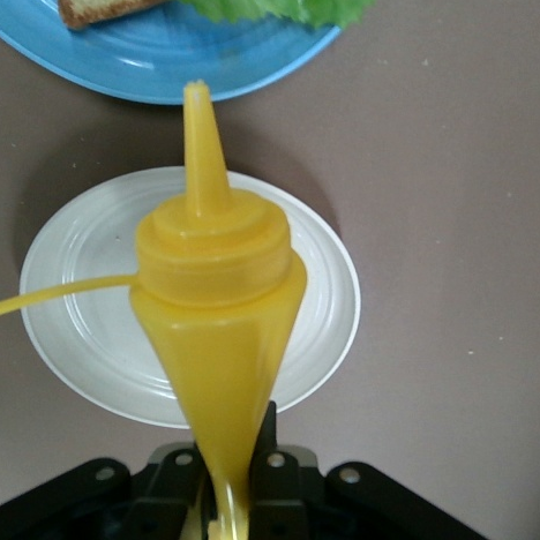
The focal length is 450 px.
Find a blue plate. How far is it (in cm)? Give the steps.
Location: (140, 55)
Opposite edges: (131, 99), (142, 12)
Apparent size = √((142 - 131)² + (99 - 12)²) = 88 px
True size ≈ 3.8 cm
Distance from the camera = focal length · true size / apparent size = 450 · 3.8 / 88 = 19.4 cm
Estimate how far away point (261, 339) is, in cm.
11.2
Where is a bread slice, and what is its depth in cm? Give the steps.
Location: (83, 6)
Opposite edges: (59, 7), (147, 7)
Apparent size = 147 - 59 = 88 px
True size ≈ 3.4 cm
Distance from the camera = focal length · true size / apparent size = 450 · 3.4 / 88 = 17.4 cm
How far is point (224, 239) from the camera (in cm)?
11.8
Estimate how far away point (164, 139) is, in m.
0.230
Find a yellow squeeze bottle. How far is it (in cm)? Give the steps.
Location: (217, 292)
Opposite edges: (130, 292), (291, 329)
Apparent size = √((291 - 130)² + (329 - 292)²) = 165 px
True size ≈ 4.4 cm
Distance from the camera = focal length · true size / apparent size = 450 · 4.4 / 165 = 12.0 cm
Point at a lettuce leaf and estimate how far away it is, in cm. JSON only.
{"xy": [317, 6], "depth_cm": 18.3}
